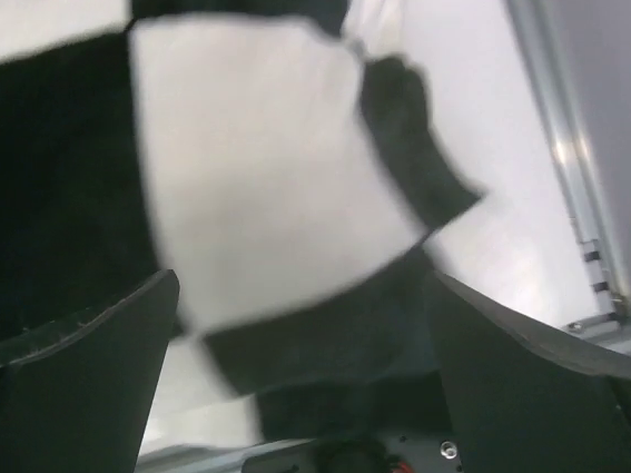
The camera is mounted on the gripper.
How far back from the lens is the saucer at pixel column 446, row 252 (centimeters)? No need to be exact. I can't see the saucer here.
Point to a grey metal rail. column 567, row 147
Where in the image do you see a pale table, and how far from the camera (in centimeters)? column 477, row 81, 41 cm
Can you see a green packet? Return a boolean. False
